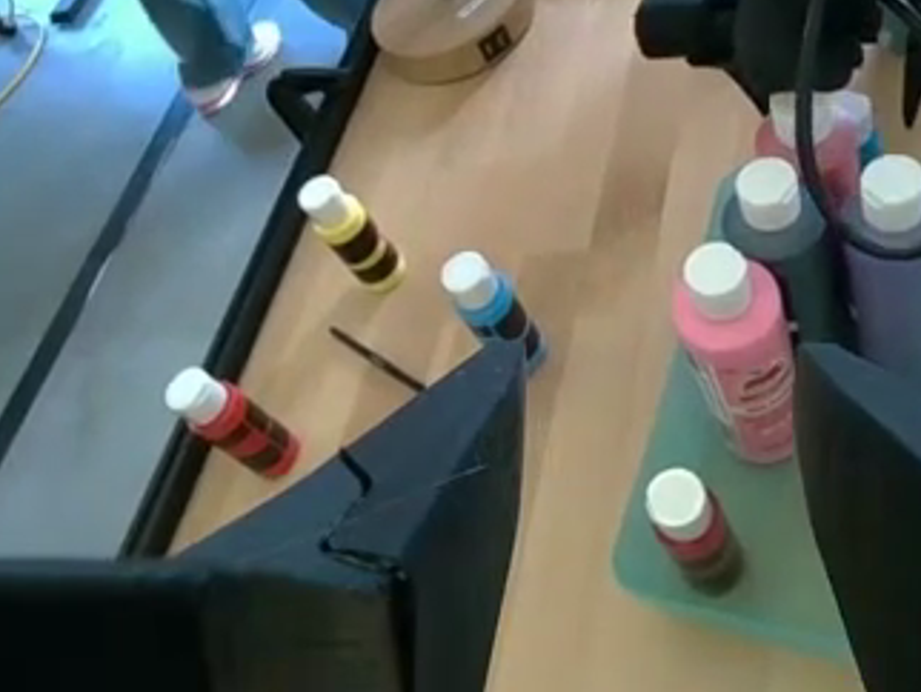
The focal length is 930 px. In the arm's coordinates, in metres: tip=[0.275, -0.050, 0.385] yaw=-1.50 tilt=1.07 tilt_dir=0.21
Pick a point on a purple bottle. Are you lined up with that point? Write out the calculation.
Purple bottle: at (896, 287)
Spot straight below the gripper: below the image
Gap right in the image ≈ 0.072 m
Gap up in the image ≈ 0.191 m
Image right, in the arm's axes = (cos(yaw), sin(yaw)) = (cos(-1.50), sin(-1.50)) = (0.071, -0.997)
Image up, in the arm's axes = (-sin(yaw), cos(yaw)) = (0.997, 0.071)
Move = gap right × image right + gap up × image up = 0.072 × (0.071, -0.997) + 0.191 × (0.997, 0.071) = (0.196, -0.058) m
Target = tip + move = (0.275, -0.050) + (0.196, -0.058) = (0.471, -0.108) m
Length of the move = √(0.196² + (-0.058)²) = 0.204 m
Lined up (within 0.02 m)? 0.204 ≥ 0.02, so no
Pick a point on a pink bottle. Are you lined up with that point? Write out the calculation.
Pink bottle: at (725, 298)
Spot straight below the gripper: below the image
Gap right in the image ≈ -0.004 m
Gap up in the image ≈ 0.174 m
Image right, in the arm's axes = (cos(yaw), sin(yaw)) = (cos(-1.50), sin(-1.50)) = (0.071, -0.997)
Image up, in the arm's axes = (-sin(yaw), cos(yaw)) = (0.997, 0.071)
Move = gap right × image right + gap up × image up = -0.004 × (0.071, -0.997) + 0.174 × (0.997, 0.071) = (0.173, 0.016) m
Target = tip + move = (0.275, -0.050) + (0.173, 0.016) = (0.448, -0.034) m
Length of the move = √(0.173² + 0.016²) = 0.174 m
Lined up (within 0.02 m)? 0.174 ≥ 0.02, so no
